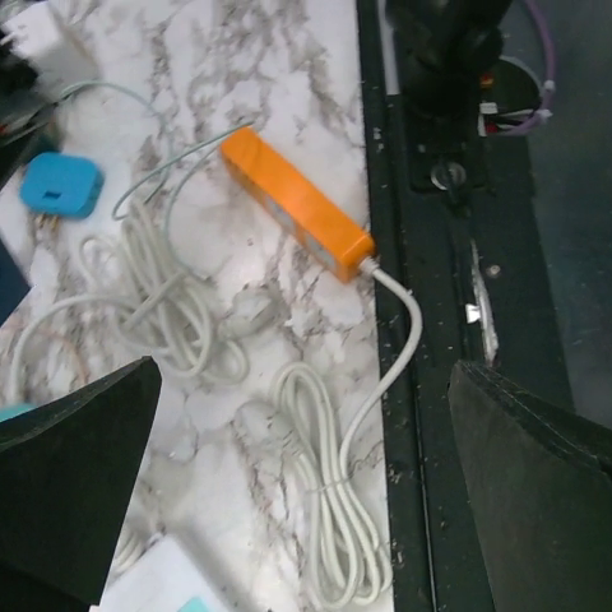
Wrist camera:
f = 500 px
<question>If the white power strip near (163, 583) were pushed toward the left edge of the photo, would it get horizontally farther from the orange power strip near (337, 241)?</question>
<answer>yes</answer>
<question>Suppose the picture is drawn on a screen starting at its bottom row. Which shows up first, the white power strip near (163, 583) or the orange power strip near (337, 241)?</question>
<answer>the white power strip</answer>
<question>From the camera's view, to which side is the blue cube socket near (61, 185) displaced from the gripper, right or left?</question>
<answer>left</answer>
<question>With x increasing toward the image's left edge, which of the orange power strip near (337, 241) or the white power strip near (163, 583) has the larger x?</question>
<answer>the white power strip</answer>
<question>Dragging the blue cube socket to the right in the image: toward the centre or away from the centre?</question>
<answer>toward the centre</answer>
